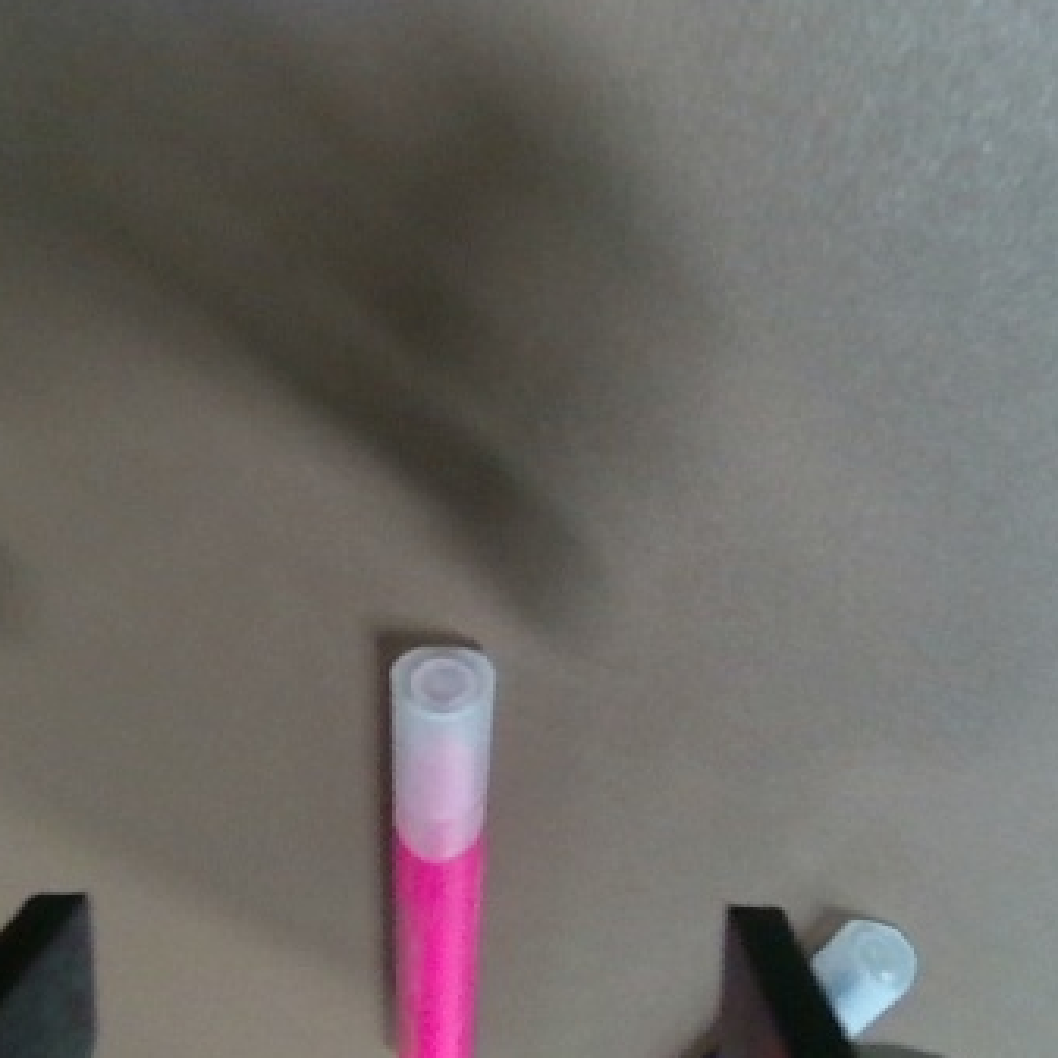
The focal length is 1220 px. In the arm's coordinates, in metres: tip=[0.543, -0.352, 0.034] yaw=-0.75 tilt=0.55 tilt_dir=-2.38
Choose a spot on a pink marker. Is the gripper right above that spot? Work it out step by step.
Pink marker: pixel (437, 896)
Going straight down, the gripper lands at: (422, 807)
Gap right in the picture ≈ 0.002 m
Gap up in the picture ≈ -0.024 m
Picture right, in the arm's axes = (cos(yaw), sin(yaw)) = (cos(-0.75), sin(-0.75)) = (0.732, -0.682)
Picture up, in the arm's axes = (-sin(yaw), cos(yaw)) = (0.682, 0.732)
Move = gap right · picture right + gap up · picture up = 0.002 · (0.732, -0.682) + (-0.024) · (0.682, 0.732) = (-0.015, -0.019) m
New position = tip + move = (0.543, -0.352) + (-0.015, -0.019) = (0.528, -0.371) m
Distance to move = √((-0.015)² + (-0.019)²) = 0.024 m
Lined up (within 0.02 m)? 0.024 ≥ 0.02, so no
